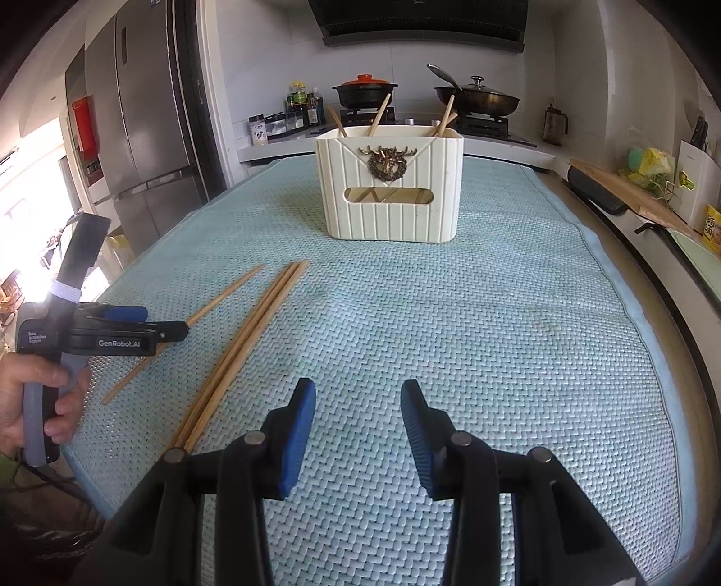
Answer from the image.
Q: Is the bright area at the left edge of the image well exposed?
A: No, it's overexposed
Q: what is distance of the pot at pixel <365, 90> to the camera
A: It's about 30.2 in away.
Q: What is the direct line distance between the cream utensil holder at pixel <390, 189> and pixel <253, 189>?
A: That's roughly 16.4 in.
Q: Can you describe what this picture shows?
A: A hand-held gripper holds a thin wooden stick at the left of a blue woven mat, with more sticks, a cream holder and a kitchen stove beyond, and a second gripper's jaws in the foreground.
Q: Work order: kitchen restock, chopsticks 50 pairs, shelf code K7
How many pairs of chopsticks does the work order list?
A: 50 pairs
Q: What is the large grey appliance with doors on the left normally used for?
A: It is normally used for keeping food cold.
